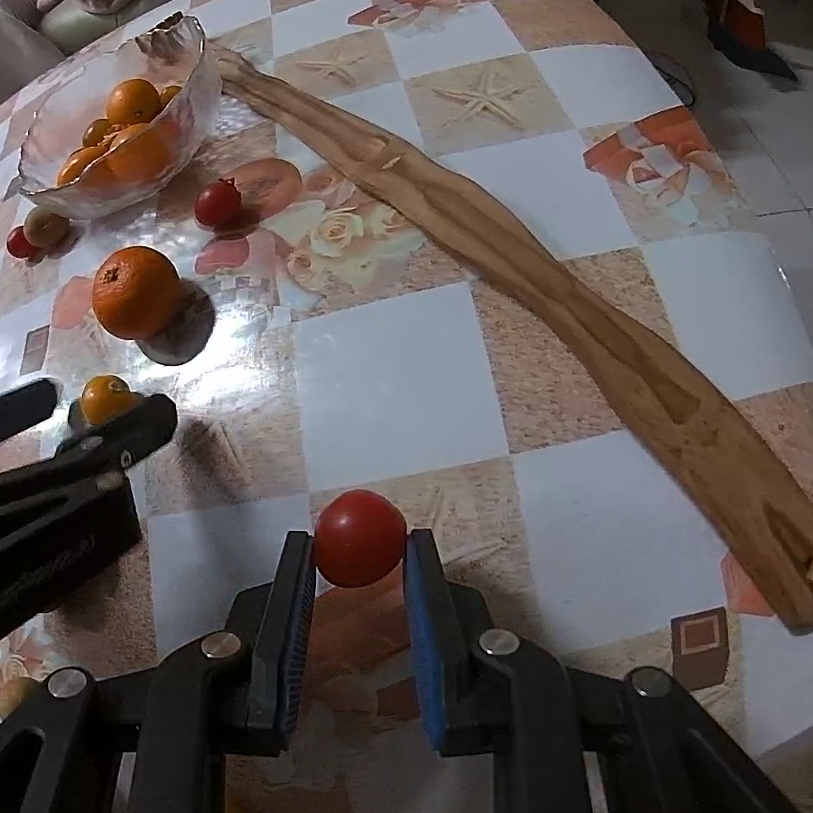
**Does the red tomato at pixel (361, 528) measure less than 40 mm from side to side?**
yes

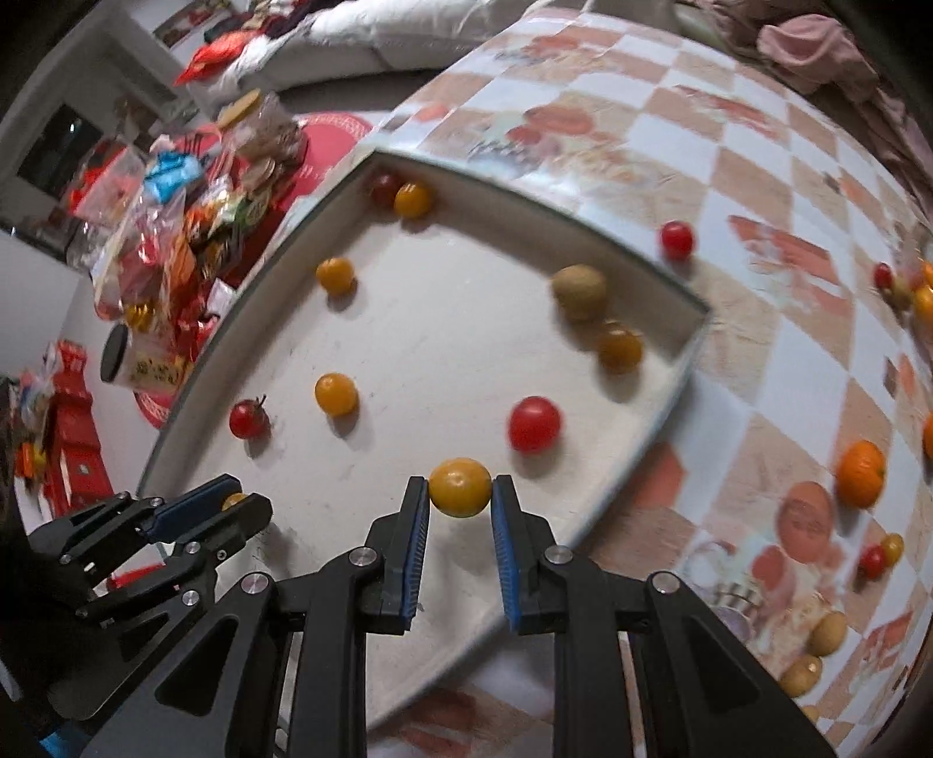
**Does the yellow cherry tomato at pixel (461, 483) measure less than 10 mm from side to side?**
no

